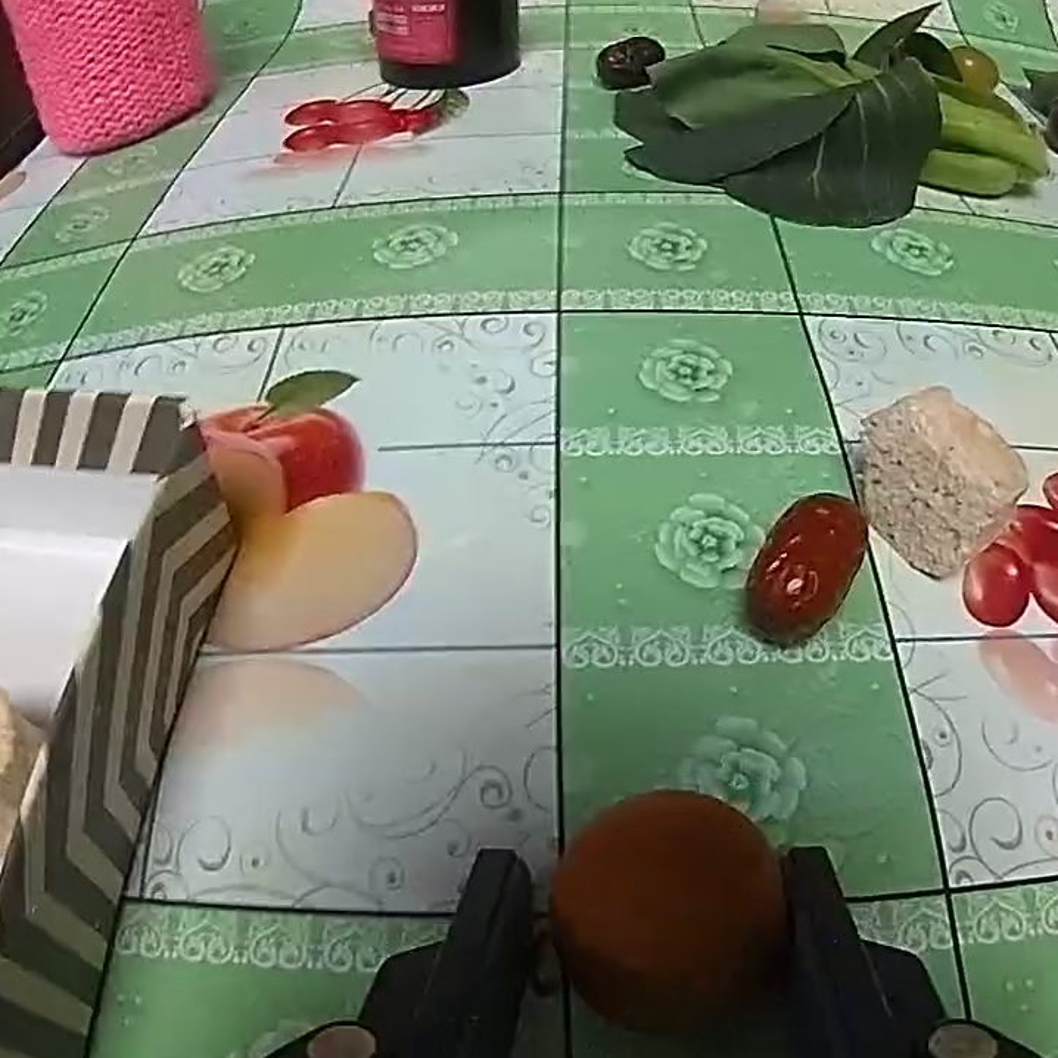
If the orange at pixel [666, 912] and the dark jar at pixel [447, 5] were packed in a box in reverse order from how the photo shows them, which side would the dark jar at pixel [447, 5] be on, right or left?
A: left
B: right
B
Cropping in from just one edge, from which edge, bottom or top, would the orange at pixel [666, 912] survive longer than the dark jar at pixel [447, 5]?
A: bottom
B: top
B
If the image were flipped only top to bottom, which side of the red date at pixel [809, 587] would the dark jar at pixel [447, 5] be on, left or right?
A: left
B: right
A
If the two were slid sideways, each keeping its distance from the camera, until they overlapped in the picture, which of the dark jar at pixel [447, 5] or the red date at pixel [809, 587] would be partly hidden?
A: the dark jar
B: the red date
A
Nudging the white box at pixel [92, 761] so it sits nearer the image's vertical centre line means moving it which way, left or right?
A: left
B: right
B
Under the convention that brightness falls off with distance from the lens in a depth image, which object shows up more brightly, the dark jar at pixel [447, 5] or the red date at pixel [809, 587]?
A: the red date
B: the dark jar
A
